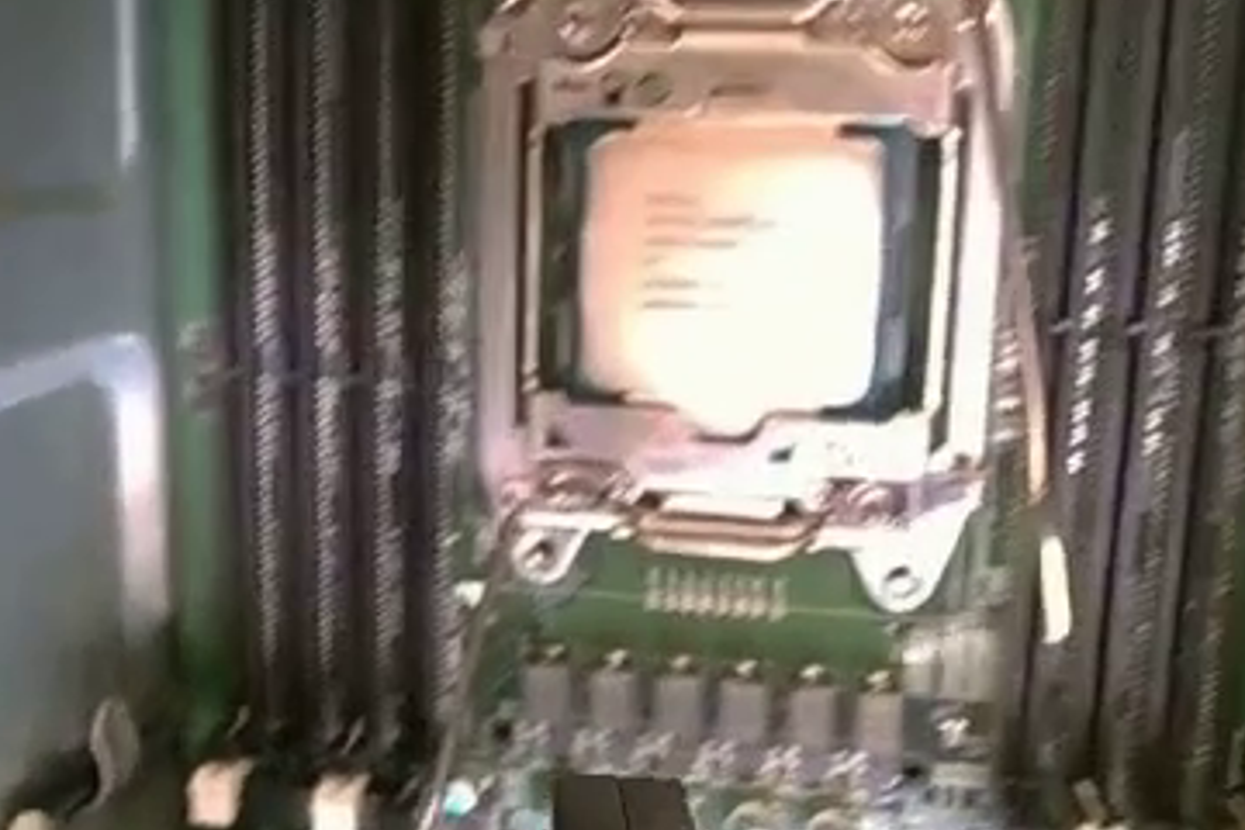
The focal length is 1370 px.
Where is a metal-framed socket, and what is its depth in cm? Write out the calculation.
Pixel: (745, 29)
Edges: (476, 263), (1015, 254)
Apparent span = √((1015 − 476)² + (263 − 254)²) = 539 px
Real span ≈ 7.9 cm
Distance = focal length × real span / apparent span = 1370 × 7.9 / 539 = 20.1 cm
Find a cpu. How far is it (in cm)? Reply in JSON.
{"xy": [738, 264], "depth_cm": 19.6}
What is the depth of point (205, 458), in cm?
22.5
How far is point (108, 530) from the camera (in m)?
0.22
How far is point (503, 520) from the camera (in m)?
0.22
